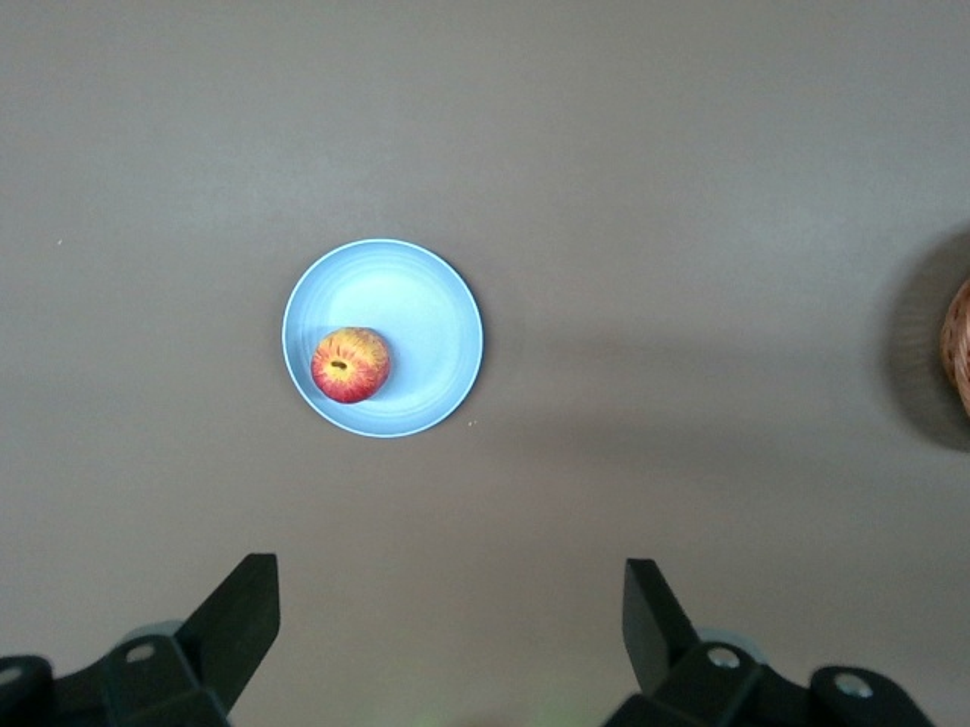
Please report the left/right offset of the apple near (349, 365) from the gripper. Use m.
left by 0.122
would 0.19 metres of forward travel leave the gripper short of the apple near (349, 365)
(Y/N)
Y
